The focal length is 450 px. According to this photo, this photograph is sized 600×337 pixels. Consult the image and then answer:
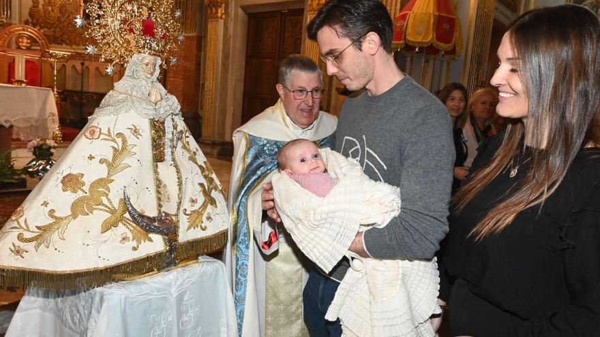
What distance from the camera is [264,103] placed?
8.76 metres

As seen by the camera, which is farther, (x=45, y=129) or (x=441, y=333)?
(x=45, y=129)

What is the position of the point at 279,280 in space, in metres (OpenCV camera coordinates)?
(-0.12, 0.64, 2.55)

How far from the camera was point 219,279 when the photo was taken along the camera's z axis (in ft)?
6.43

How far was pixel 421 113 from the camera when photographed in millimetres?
1339

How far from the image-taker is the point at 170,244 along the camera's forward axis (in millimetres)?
1716

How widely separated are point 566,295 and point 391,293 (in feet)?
1.54

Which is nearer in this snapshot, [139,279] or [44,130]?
[139,279]

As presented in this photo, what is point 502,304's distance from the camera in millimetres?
1248

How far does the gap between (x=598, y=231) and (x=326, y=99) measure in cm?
600

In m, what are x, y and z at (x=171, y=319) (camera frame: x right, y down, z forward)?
(-0.51, 0.60, 1.78)

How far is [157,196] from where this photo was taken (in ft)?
5.46

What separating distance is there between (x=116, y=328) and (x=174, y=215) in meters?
0.44

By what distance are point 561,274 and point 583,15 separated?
673 millimetres

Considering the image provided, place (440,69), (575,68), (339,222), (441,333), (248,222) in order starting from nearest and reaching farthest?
(575,68) < (339,222) < (248,222) < (441,333) < (440,69)

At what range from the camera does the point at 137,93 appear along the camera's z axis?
167cm

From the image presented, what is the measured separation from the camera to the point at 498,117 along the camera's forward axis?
428 cm

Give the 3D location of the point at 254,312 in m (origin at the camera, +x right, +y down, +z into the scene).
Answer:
(-0.24, 0.75, 2.32)

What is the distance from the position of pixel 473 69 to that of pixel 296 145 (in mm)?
5144

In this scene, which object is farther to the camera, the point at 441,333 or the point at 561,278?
the point at 441,333

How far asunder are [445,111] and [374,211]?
37 cm

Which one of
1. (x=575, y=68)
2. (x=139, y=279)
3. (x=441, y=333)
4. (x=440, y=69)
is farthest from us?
(x=440, y=69)

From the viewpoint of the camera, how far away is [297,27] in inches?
317
